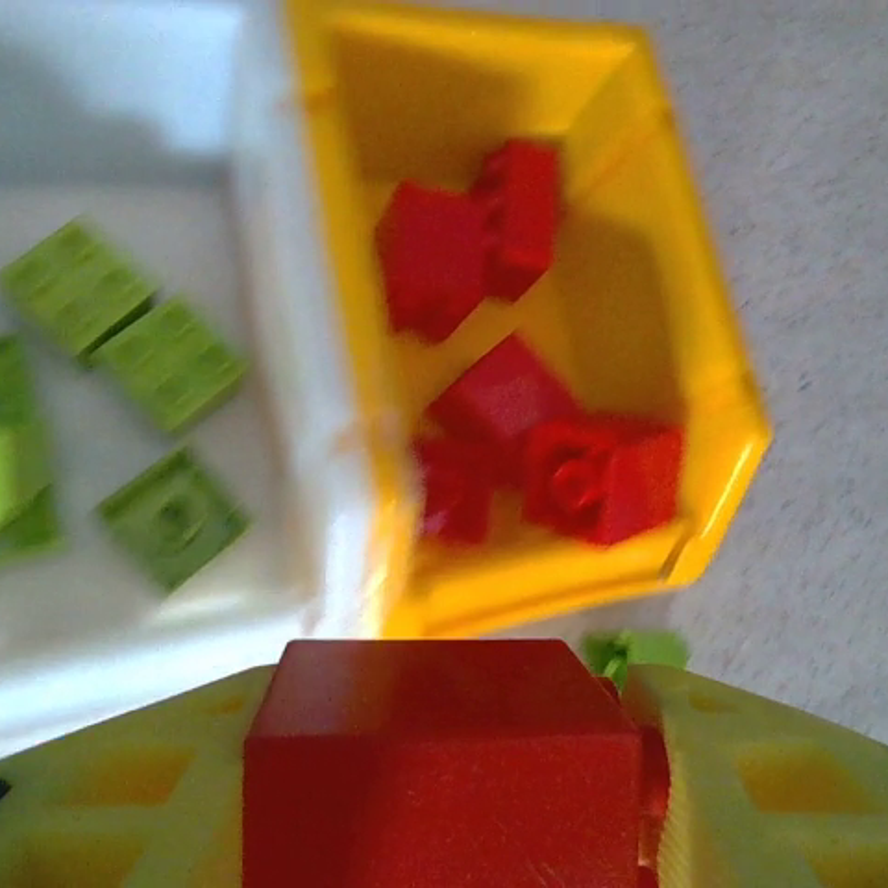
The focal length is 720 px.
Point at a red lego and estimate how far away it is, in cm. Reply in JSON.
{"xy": [441, 750], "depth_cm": 6.9}
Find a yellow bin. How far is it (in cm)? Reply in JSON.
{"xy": [713, 370], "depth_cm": 21.6}
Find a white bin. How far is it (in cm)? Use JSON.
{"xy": [63, 600], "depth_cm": 20.8}
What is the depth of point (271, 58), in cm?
18.3
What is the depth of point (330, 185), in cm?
18.0
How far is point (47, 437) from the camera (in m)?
0.216
